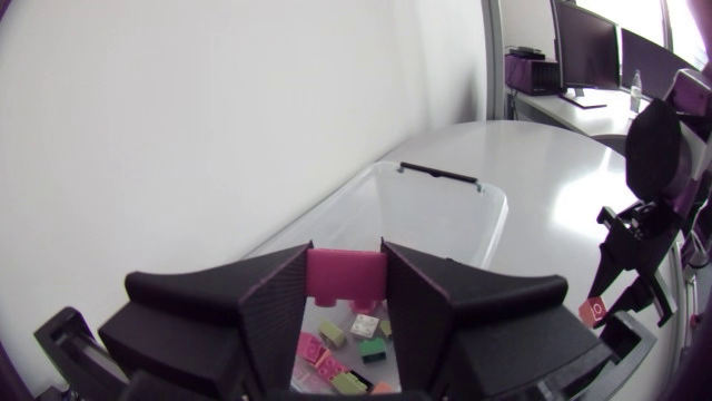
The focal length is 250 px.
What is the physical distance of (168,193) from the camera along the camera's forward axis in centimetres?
35.9

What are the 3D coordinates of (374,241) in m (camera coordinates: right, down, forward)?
(0.043, 0.089, 0.370)

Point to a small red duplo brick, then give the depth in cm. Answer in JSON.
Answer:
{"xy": [346, 276], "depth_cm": 9.4}

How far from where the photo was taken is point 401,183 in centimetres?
33.8

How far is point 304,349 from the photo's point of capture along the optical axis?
0.837ft

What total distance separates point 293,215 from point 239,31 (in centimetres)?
41.3

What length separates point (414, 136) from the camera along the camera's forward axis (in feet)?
2.868

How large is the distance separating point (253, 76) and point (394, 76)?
451 millimetres

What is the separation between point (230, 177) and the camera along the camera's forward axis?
1.455 feet

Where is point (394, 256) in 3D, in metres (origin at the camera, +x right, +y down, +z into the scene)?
(0.017, 0.026, 0.085)

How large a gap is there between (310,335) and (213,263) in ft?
0.959

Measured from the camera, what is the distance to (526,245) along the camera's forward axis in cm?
36.1

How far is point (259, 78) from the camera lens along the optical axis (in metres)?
0.431

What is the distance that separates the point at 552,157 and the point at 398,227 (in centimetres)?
57.0

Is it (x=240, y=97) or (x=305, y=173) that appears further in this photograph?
(x=305, y=173)

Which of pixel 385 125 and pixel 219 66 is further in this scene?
pixel 385 125

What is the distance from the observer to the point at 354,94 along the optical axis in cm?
61.5

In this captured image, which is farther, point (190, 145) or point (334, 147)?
point (334, 147)
